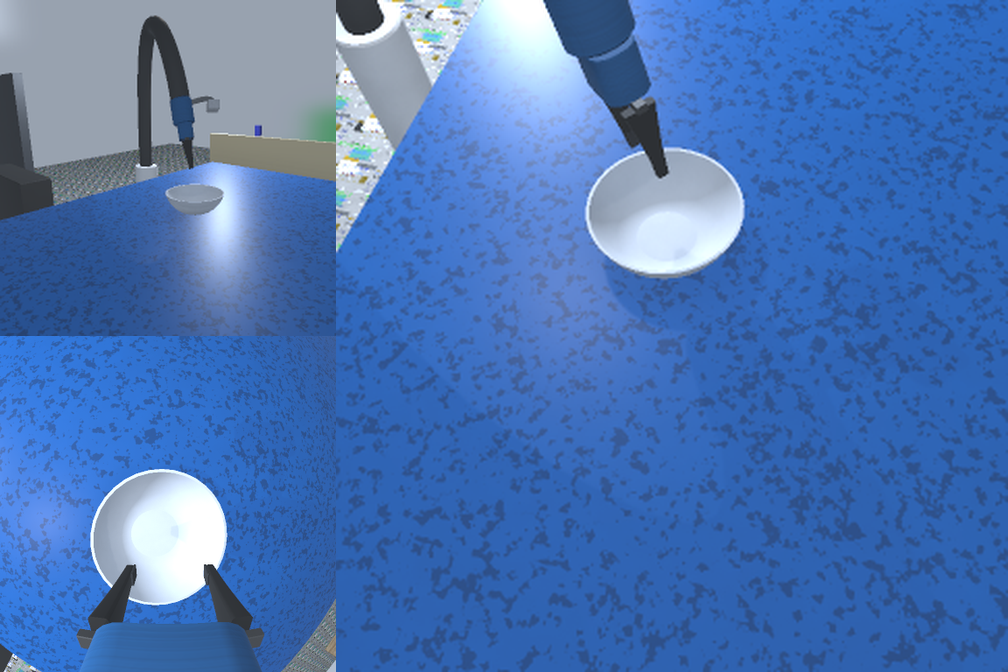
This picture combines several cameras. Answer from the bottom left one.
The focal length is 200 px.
**How far from the spot at (124, 409) is the bowl at pixel (159, 535)? Roughly is fine.**
17 cm

**Of the bowl at pixel (159, 535) and the spot at (277, 553), which lies nearer to the camera?**
the bowl at pixel (159, 535)

**The spot at (104, 511) vs the spot at (124, 409): is the first one farther from the camera? Reply YES or NO.**
NO

**Figure out whether the spot at (51, 366) or the spot at (297, 512) is nearer the camera.**
the spot at (51, 366)

